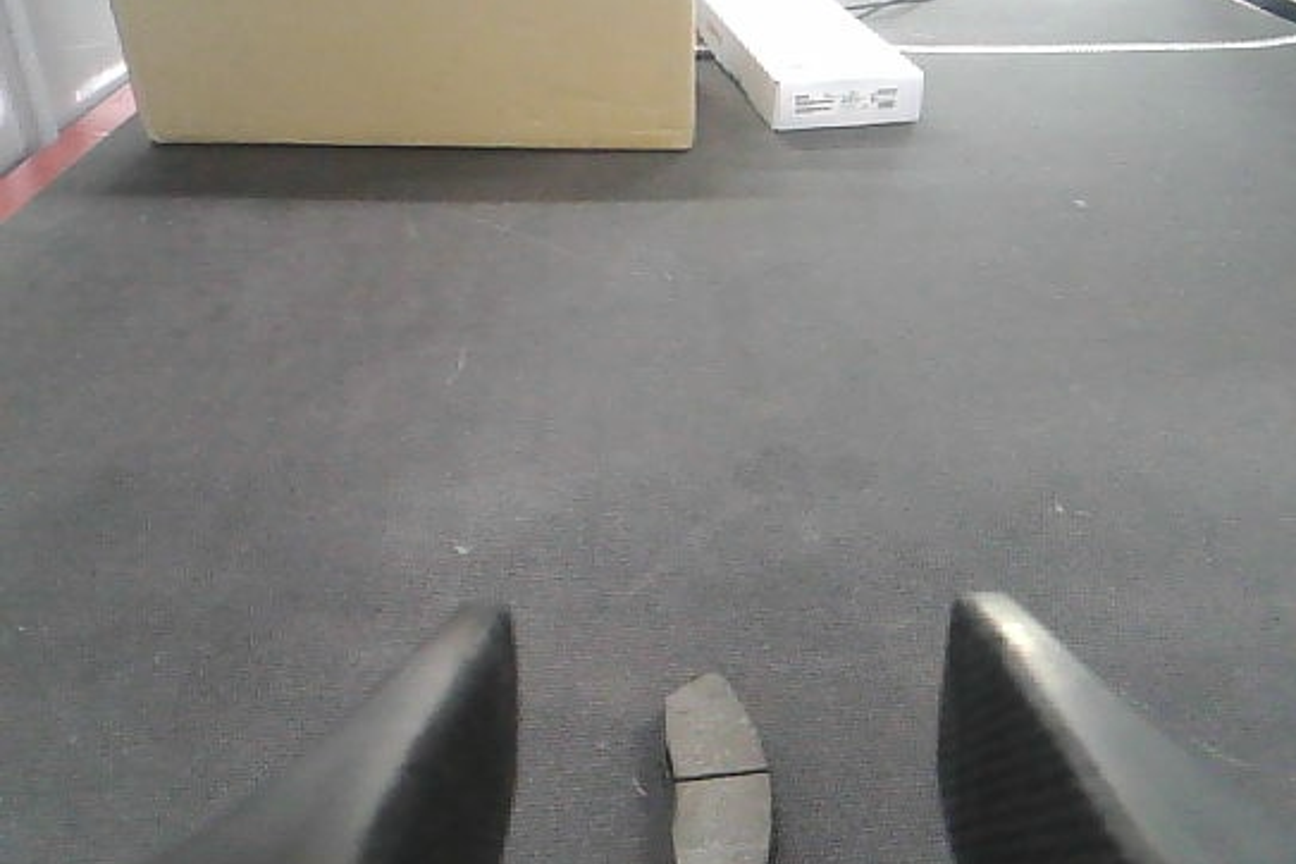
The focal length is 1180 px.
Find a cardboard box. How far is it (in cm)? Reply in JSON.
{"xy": [304, 3], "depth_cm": 92.9}
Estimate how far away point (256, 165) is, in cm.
95.7
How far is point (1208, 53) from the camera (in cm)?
132.4
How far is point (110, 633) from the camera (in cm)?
47.6
